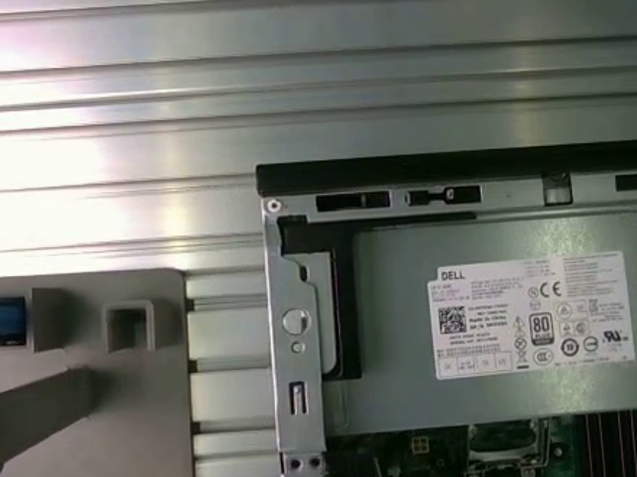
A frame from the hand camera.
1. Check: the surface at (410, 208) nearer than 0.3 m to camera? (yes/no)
Yes.
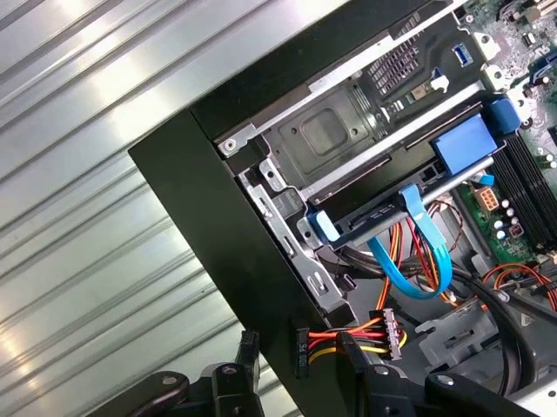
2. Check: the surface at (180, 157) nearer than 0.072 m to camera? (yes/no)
No.
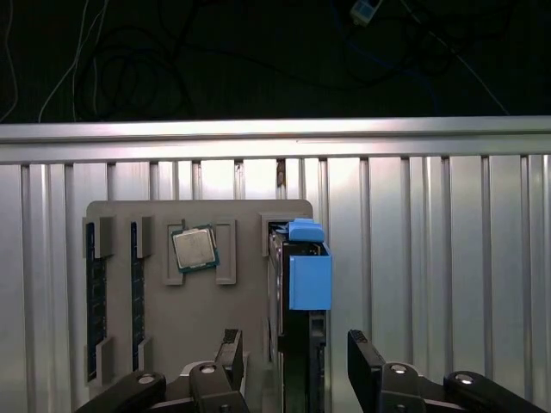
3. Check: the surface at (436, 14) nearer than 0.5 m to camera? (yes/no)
No.
